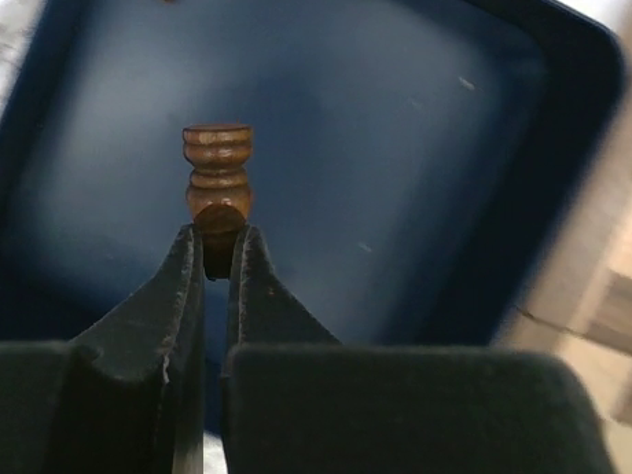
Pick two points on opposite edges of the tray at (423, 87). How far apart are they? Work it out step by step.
Physical size ≈ 18.7 cm
Edge pixels: (26, 57), (535, 260)
Apparent size = √((535 − 26)² + (260 − 57)²) = 548 px
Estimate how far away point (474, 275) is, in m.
0.23
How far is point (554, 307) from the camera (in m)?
0.24
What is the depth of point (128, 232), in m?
0.25
